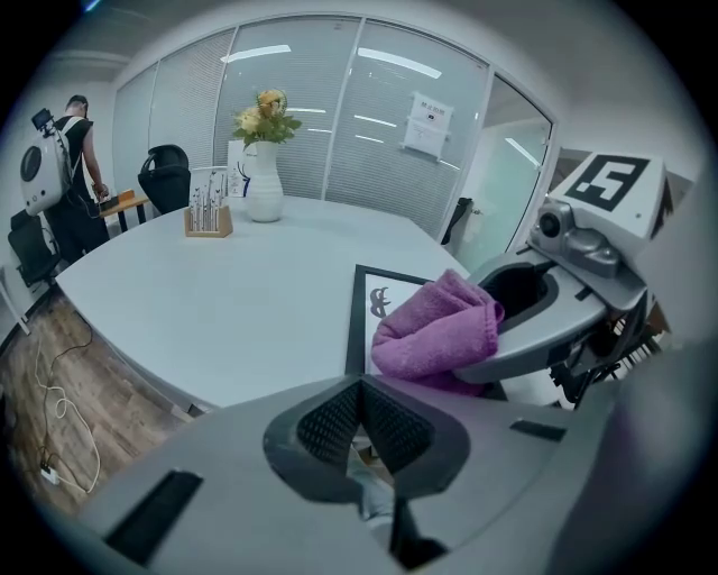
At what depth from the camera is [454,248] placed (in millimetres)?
2434

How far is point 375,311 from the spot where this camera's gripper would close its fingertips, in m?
0.08

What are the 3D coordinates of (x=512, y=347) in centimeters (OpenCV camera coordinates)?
(8.2, 3.1, 7.0)

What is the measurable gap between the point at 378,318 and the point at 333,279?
9.3 centimetres

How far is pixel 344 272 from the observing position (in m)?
0.26

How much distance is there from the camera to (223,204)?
26.9 centimetres

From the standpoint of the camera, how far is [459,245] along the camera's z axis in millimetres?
2348

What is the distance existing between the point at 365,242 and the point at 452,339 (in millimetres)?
353

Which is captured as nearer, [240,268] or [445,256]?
[240,268]

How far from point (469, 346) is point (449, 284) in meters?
0.05

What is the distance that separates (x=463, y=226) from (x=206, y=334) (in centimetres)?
292.6

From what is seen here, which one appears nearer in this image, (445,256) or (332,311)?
(332,311)

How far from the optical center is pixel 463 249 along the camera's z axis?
7.369ft

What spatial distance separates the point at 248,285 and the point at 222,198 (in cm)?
23.8

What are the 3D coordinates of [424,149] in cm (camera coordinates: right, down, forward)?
(52.3, -112.7, 108.5)

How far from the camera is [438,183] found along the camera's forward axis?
123.9cm

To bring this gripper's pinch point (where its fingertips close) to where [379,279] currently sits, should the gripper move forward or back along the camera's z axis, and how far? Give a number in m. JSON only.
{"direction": "forward", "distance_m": 0.142}

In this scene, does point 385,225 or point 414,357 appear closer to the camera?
point 414,357

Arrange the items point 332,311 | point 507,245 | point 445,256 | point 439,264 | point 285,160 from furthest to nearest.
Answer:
point 507,245, point 285,160, point 445,256, point 439,264, point 332,311

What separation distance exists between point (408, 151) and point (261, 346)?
1.58m

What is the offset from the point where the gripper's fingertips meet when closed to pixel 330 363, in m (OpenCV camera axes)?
(-0.032, 0.008, 0.022)

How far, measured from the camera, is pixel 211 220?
0.27 metres

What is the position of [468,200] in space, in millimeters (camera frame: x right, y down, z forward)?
(1612, -1325, 2088)

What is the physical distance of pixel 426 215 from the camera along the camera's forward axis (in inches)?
54.88

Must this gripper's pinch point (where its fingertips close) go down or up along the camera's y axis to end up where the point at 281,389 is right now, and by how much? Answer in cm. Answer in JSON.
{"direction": "down", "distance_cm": 1.9}

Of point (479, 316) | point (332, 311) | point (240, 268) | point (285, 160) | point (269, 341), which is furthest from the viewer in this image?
point (285, 160)

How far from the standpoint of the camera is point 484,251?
187.4cm
